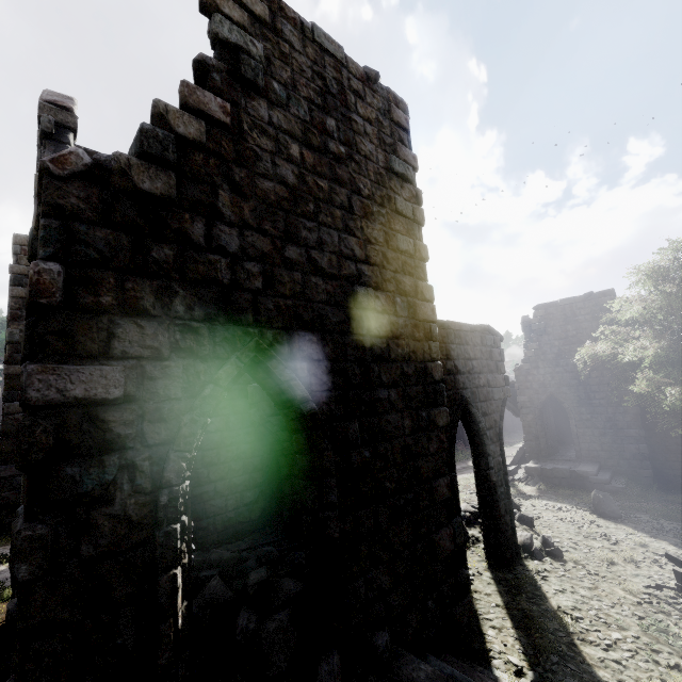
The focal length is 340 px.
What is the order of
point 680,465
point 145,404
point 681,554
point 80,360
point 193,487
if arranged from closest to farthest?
point 80,360 < point 145,404 < point 193,487 < point 681,554 < point 680,465

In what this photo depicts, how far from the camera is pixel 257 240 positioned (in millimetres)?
4355

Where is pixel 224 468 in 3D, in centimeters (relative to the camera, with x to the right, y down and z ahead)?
(-311, 340, 909)

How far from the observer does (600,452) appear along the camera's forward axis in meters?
19.6

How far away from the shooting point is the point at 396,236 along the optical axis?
646cm

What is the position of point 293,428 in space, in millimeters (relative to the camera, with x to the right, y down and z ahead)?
(-617, 1144, 4438)

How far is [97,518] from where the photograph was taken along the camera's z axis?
112 inches

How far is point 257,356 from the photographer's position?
4.06m

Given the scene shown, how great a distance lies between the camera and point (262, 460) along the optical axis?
9.86 meters

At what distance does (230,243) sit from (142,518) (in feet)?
9.78

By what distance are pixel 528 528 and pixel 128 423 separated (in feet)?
41.9

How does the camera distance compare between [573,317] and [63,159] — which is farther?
[573,317]

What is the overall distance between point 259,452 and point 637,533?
13.4 m

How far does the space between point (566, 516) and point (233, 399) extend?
1380 cm

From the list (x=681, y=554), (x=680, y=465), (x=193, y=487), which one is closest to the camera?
(x=193, y=487)

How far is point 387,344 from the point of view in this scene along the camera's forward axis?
5.77 m

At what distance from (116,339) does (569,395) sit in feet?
78.8

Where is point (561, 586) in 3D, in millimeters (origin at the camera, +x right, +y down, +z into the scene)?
(5399, 6027, 8367)

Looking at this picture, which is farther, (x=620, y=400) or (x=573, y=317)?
(x=573, y=317)

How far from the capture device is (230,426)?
939cm

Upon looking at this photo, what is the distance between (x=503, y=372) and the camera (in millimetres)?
11297

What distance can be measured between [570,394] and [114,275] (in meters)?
24.1
